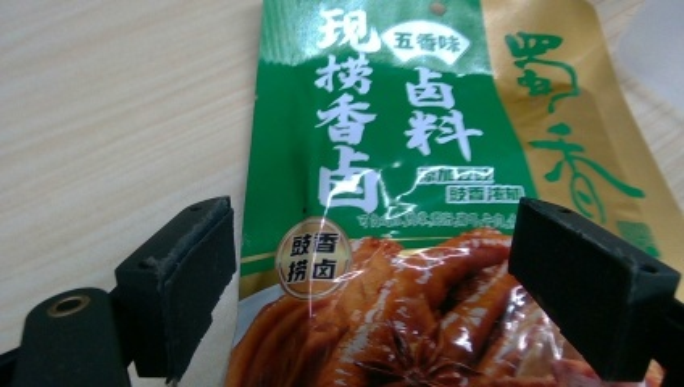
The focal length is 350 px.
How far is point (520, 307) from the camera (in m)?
0.12
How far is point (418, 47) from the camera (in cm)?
16.2
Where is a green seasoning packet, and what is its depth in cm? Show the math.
Location: (442, 110)
Endpoints: (250, 170), (657, 170)
Apparent size = 657 - 250 = 407 px
Physical size ≈ 16.6 cm
Depth = focal length * physical size / apparent size = 350 * 16.6 / 407 = 14.3 cm
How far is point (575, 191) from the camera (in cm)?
13.6
